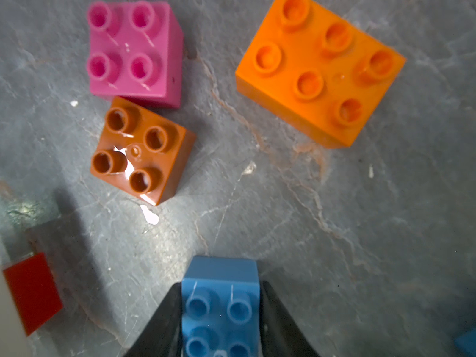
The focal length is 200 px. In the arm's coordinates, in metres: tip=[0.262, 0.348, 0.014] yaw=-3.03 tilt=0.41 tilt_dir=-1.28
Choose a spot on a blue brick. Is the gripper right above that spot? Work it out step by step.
Blue brick: at (220, 281)
Spot straight below the gripper: (221, 292)
Error right in the image ~ 0.001 m
Error up in the image ~ 0.013 m
Image right, in the arm's axes = (cos(yaw), sin(yaw)) = (cos(-3.03), sin(-3.03)) = (-0.994, -0.111)
Image up, in the arm's axes = (-sin(yaw), cos(yaw)) = (0.111, -0.994)
Move = error right * image right + error up * image up = 0.001 * (-0.994, -0.111) + 0.013 * (0.111, -0.994) = (0.000, -0.013) m
New position = tip + move = (0.262, 0.348) + (0.000, -0.013) = (0.262, 0.335) m
Length of the move = sqrt(0.000**2 + (-0.013)**2) = 0.013 m
Lined up (within 0.02 m)? 0.013 < 0.02, so yes
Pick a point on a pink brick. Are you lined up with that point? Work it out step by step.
Pink brick: at (135, 31)
Spot straight below the gripper: (221, 292)
Error right in the image ~ -0.031 m
Error up in the image ~ 0.102 m
Image right, in the arm's axes = (cos(yaw), sin(yaw)) = (cos(-3.03), sin(-3.03)) = (-0.994, -0.111)
Image up, in the arm's axes = (-sin(yaw), cos(yaw)) = (0.111, -0.994)
Move = error right * image right + error up * image up = -0.031 * (-0.994, -0.111) + 0.102 * (0.111, -0.994) = (0.042, -0.098) m
New position = tip + move = (0.262, 0.348) + (0.042, -0.098) = (0.304, 0.250) m
Length of the move = sqrt(0.042**2 + (-0.098)**2) = 0.107 m
Lined up (within 0.02 m)? 0.107 >= 0.02, so no
